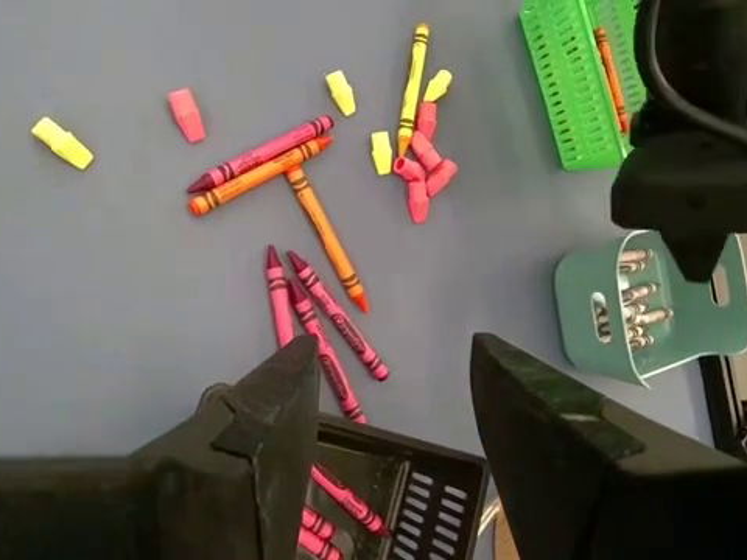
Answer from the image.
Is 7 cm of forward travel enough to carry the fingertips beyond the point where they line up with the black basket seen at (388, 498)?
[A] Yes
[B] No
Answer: [B] No
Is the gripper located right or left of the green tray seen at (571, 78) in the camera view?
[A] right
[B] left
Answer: [B] left
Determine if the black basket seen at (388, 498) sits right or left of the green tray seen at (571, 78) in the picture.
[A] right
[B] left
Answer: [B] left
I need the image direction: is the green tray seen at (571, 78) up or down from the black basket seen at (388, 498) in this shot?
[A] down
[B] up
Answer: [B] up
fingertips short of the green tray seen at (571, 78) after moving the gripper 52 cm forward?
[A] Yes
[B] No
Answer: [B] No
